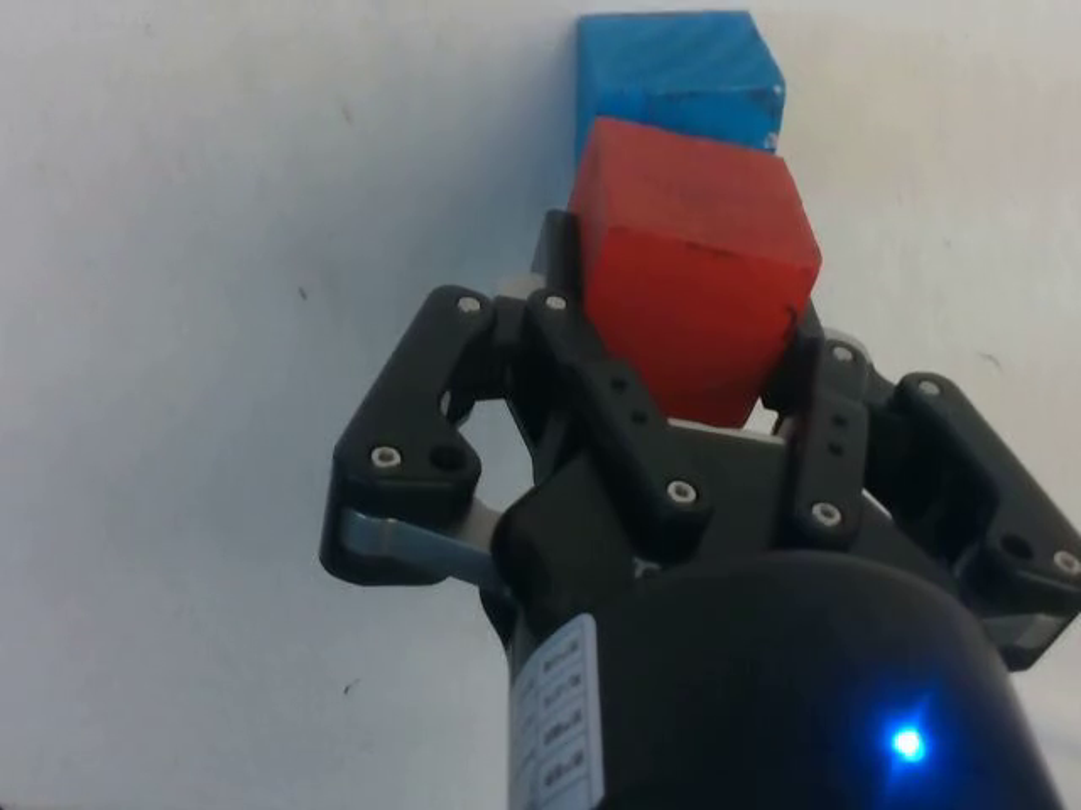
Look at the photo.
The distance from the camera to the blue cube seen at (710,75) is 0.266 m.
